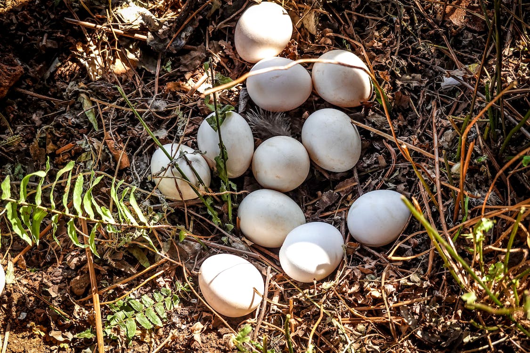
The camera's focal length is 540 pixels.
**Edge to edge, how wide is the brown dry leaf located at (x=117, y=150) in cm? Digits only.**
1.3

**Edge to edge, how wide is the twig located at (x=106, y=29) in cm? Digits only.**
0.6

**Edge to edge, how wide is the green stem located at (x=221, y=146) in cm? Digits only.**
0.3

